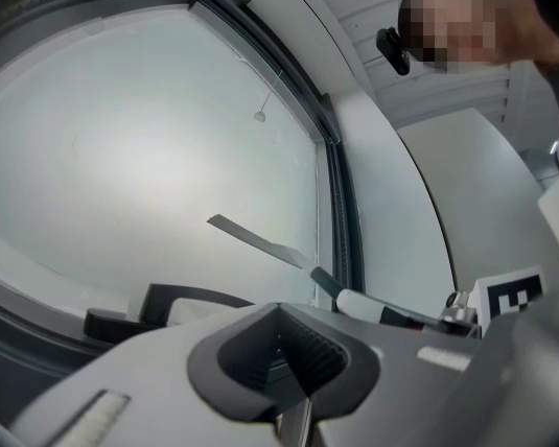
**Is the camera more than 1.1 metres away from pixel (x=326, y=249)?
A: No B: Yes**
A: No

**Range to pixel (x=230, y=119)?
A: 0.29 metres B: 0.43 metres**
A: 0.29 metres

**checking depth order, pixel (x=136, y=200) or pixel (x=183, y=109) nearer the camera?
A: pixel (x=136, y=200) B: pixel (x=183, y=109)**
A: pixel (x=136, y=200)

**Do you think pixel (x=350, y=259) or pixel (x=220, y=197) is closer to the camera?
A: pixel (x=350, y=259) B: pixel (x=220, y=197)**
B: pixel (x=220, y=197)

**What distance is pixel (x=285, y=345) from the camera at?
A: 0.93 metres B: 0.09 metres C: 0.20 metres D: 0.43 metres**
B: 0.09 metres

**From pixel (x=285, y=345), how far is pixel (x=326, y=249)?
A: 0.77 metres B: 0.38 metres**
B: 0.38 metres

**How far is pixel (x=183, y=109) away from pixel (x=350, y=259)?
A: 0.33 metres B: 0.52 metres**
B: 0.52 metres

